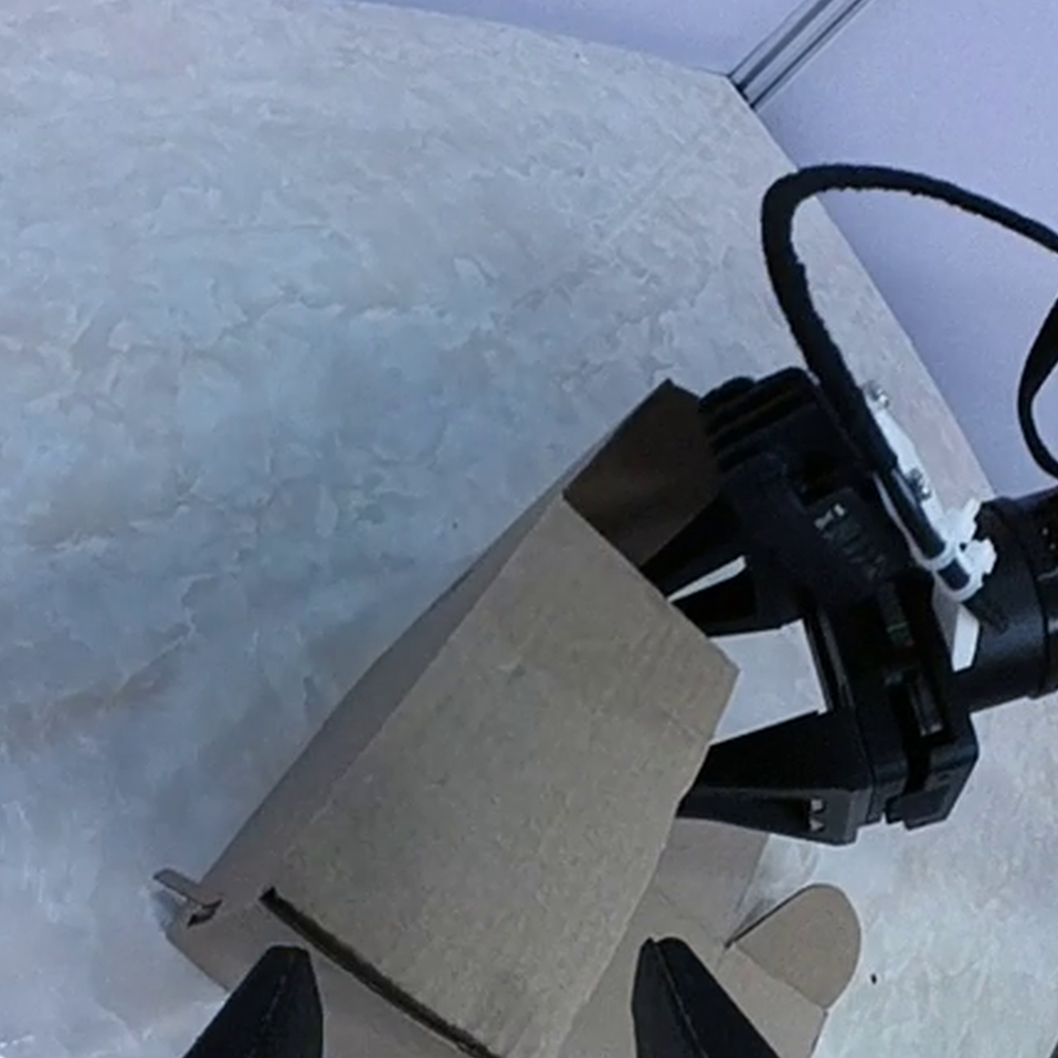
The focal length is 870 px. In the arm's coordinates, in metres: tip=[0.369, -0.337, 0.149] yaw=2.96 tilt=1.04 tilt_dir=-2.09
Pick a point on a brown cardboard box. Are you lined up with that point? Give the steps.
Brown cardboard box: pixel (457, 844)
Spot straight below the gripper: (358, 980)
Gap right in the image ~ 0.016 m
Gap up in the image ~ 0.022 m
Image right, in the arm's axes = (cos(yaw), sin(yaw)) = (cos(2.96), sin(2.96)) = (-0.984, 0.181)
Image up, in the arm's axes = (-sin(yaw), cos(yaw)) = (-0.181, -0.984)
Move = gap right * image right + gap up * image up = 0.016 * (-0.984, 0.181) + 0.022 * (-0.181, -0.984) = (-0.020, -0.019) m
Goal = tip + move = (0.369, -0.337) + (-0.020, -0.019) = (0.349, -0.356) m
Length of the move = sqrt((-0.020)**2 + (-0.019)**2) = 0.028 m
Lined up (within 0.02 m)? 0.028 >= 0.02, so no
